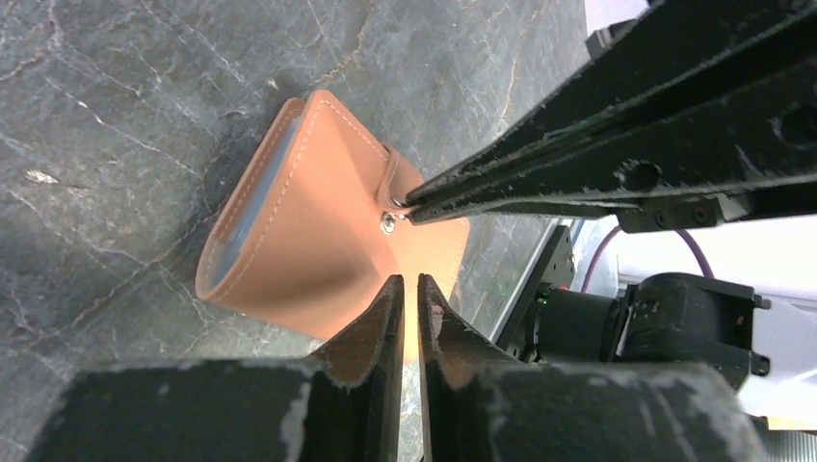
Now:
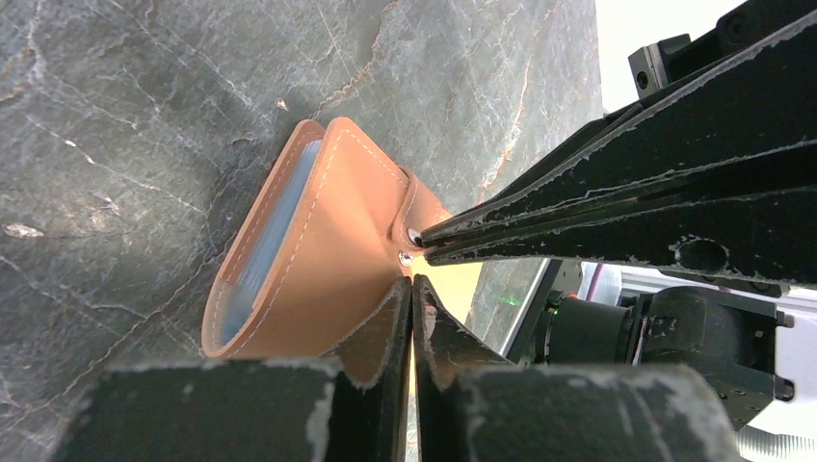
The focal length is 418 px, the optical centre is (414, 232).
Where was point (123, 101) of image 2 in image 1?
[129, 71]
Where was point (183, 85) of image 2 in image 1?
[182, 60]
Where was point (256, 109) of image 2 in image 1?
[249, 86]
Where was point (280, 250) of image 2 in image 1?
[266, 205]
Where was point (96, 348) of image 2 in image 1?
[101, 288]
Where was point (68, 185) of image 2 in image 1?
[80, 140]
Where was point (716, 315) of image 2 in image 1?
[696, 297]
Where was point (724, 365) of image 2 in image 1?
[704, 347]
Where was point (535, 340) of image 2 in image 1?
[524, 328]
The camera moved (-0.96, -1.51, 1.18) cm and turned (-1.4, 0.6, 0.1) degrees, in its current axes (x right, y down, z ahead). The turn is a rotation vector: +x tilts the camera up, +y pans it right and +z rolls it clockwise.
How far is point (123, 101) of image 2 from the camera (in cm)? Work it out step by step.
In image 1: (129, 71)
Lens distortion: small
Corrected for the turn = (129, 71) rotated by (1.4, -0.6, -0.1) degrees = (119, 58)
Disparity in y = 58 - 101 = -43 px
Pixels from centre = 58 - 232 = -174 px
Depth = (focal length × move down - pixels from centre × move ahead) / disparity = (418 × (-1.51) - (-174) × 1.18) / (-43) = (-631.18 - (-205.32)) / (-43) = -425.86 / (-43) = 9.9 cm
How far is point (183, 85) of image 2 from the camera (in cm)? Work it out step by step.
In image 1: (182, 60)
Lens distortion: small
Corrected for the turn = (182, 60) rotated by (1.4, -0.6, -0.1) degrees = (173, 47)
Disparity in y = 47 - 85 = -38 px
Pixels from centre = 47 - 232 = -185 px
Depth = (focal length × move down - pixels from centre × move ahead) / disparity = (418 × (-1.51) - (-185) × 1.18) / (-38) = (-631.18 - (-218.3)) / (-38) = -412.88 / (-38) = 10.9 cm
